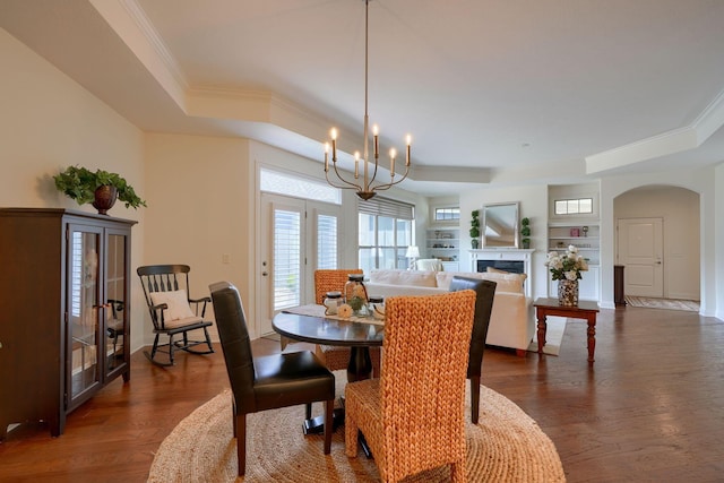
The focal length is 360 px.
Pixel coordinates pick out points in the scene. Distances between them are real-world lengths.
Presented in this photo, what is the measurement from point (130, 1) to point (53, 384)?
2.55 meters

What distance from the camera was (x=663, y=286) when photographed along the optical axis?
8.10m

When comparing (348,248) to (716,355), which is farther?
(348,248)

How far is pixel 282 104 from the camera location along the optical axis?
403cm

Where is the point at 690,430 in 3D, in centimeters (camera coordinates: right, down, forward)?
(219, 126, 237)

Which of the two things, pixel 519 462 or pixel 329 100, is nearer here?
pixel 519 462

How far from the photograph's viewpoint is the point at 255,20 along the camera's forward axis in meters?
2.61

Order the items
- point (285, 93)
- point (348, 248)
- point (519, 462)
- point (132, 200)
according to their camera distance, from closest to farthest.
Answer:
point (519, 462)
point (132, 200)
point (285, 93)
point (348, 248)

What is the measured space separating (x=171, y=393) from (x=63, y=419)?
713 millimetres

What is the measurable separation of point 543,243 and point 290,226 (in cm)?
571

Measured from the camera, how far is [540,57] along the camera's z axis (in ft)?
10.2

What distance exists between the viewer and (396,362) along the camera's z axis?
158 cm

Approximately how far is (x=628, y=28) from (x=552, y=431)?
2976 mm

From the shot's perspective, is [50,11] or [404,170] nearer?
[50,11]

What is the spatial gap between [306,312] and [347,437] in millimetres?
894

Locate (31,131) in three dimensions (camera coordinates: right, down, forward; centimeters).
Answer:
(-239, -79, 257)

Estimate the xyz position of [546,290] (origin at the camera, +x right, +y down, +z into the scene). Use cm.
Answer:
(403, 106, 775)

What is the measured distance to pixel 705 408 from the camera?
8.75ft

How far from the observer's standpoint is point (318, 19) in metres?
2.60

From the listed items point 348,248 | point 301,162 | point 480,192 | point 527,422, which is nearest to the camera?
point 527,422

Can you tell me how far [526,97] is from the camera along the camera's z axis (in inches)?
157

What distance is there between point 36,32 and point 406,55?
2634mm

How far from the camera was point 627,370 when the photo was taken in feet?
11.4
